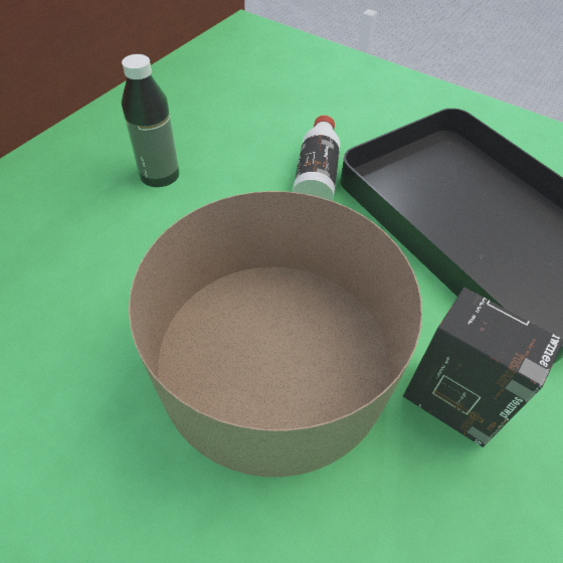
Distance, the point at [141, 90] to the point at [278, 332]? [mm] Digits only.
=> 315
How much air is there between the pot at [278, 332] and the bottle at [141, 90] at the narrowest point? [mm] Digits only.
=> 177
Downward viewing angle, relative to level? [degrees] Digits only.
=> 53
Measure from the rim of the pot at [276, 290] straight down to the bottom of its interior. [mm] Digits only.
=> 113
